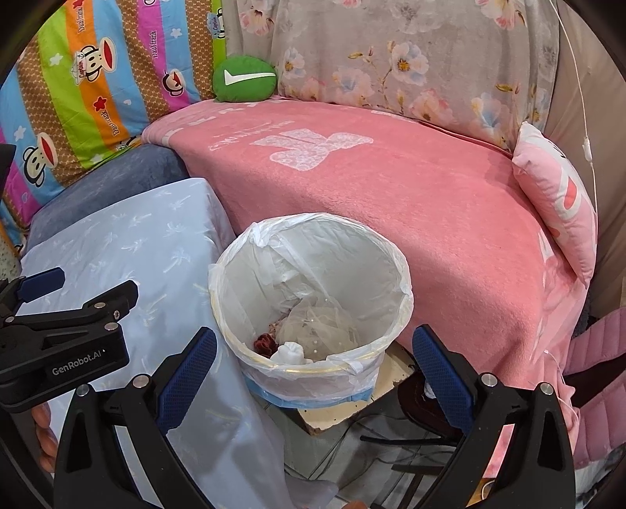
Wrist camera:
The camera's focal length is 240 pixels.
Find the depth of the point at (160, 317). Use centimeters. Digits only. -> 25.3
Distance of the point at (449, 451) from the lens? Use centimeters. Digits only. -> 63.3
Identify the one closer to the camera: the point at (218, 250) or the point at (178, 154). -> point at (218, 250)
